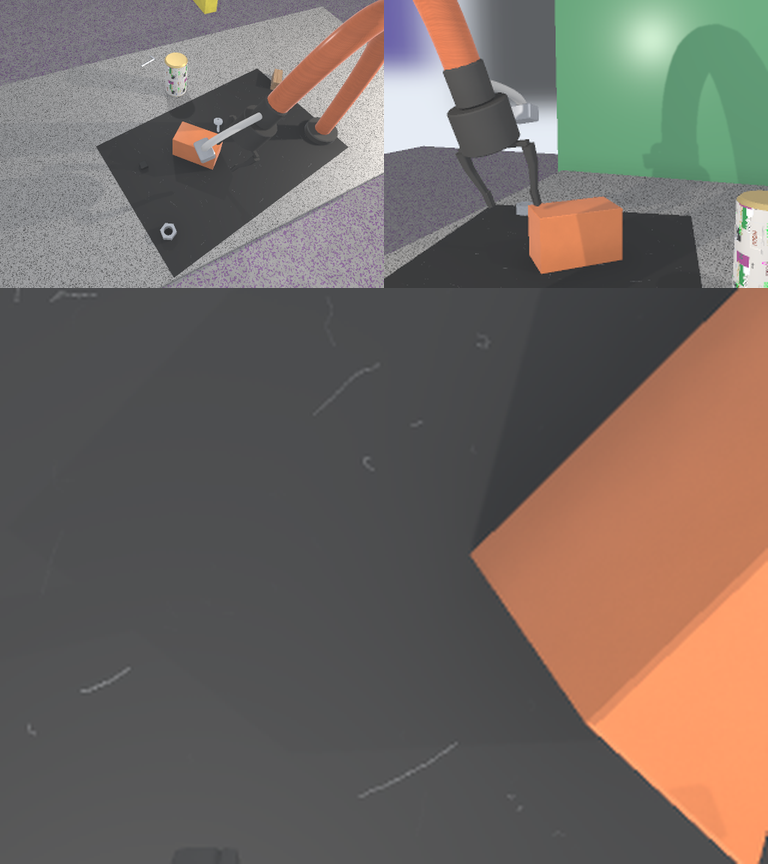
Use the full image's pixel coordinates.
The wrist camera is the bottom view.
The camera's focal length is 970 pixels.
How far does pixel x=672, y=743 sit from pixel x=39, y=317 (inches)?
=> 5.0 in
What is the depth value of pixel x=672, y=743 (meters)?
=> 0.127 m
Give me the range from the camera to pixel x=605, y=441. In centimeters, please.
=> 18.1 cm
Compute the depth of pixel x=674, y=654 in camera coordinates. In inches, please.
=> 4.9 in
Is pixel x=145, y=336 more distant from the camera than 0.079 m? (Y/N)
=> Y
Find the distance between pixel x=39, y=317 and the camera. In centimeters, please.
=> 17.1 cm
